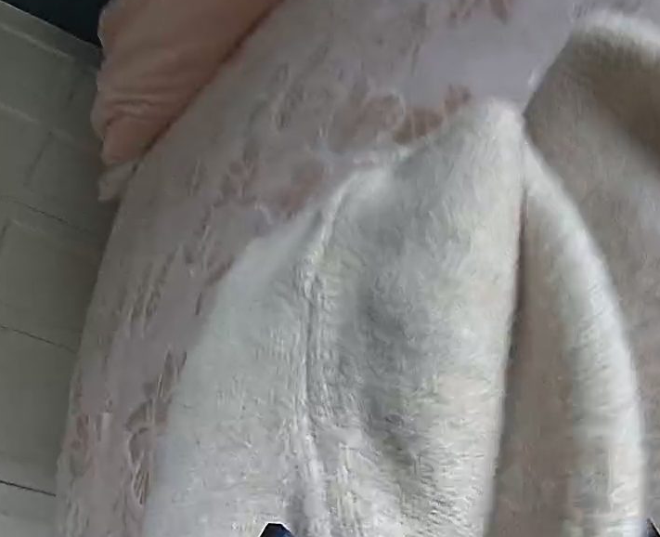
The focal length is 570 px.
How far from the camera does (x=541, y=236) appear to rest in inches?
5.21

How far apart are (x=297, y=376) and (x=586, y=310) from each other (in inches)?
3.08

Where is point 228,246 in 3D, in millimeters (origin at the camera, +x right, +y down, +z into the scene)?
(-78, -18, 444)

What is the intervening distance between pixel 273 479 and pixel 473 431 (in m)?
0.06

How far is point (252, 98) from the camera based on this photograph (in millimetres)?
609

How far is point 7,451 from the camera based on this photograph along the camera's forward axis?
1197mm

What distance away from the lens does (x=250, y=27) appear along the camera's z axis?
33.02 inches

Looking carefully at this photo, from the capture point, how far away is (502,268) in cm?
13.1

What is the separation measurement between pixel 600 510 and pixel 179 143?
2.670 ft

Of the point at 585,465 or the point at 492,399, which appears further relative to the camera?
the point at 492,399

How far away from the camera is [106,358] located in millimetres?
633

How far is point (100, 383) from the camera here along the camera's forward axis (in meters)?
0.61

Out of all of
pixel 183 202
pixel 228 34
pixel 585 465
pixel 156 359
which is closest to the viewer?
pixel 585 465

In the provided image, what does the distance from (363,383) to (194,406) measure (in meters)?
0.07

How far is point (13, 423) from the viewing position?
48.85 inches

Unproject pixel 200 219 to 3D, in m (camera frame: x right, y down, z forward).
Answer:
(-0.123, -0.049, 0.541)

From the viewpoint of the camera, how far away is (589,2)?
23.9 cm

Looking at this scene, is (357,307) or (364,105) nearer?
(357,307)

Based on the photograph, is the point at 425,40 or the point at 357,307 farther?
the point at 425,40

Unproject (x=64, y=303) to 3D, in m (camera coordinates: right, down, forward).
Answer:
(-0.746, 0.061, 1.499)

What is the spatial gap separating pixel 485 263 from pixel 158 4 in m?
0.94

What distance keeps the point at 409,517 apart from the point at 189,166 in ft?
2.07

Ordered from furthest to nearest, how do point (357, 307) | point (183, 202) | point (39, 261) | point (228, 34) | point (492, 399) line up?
point (39, 261) → point (228, 34) → point (183, 202) → point (357, 307) → point (492, 399)
